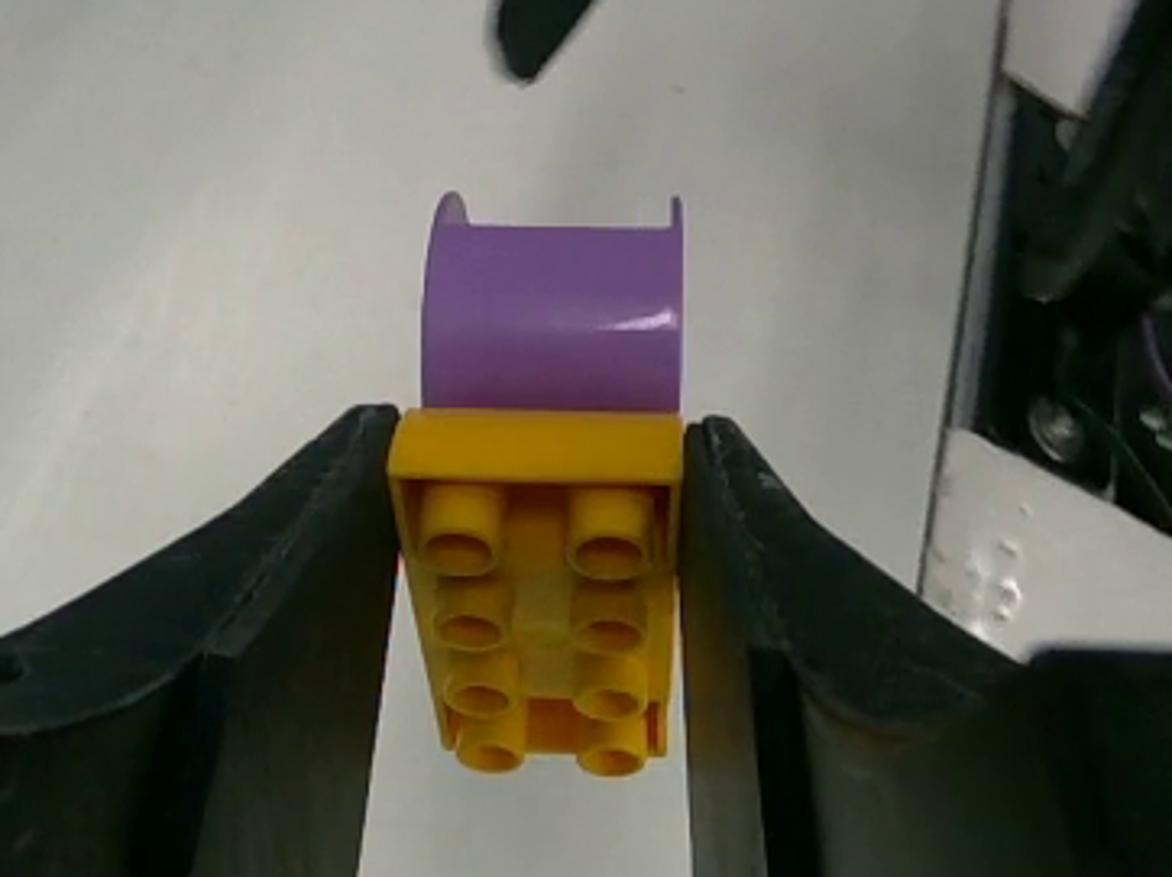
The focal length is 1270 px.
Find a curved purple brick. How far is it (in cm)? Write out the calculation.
Location: (558, 318)
Opposite edges: (426, 300), (681, 308)
Size in pixels = √((681 - 426)² + (308 - 300)²) = 255 px
Real size ≈ 3.0 cm
Distance from the camera = focal length · real size / size in pixels = 1270 · 3.0 / 255 = 14.9 cm
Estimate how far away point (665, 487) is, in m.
0.13
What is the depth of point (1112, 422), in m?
0.56
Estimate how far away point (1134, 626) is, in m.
0.53
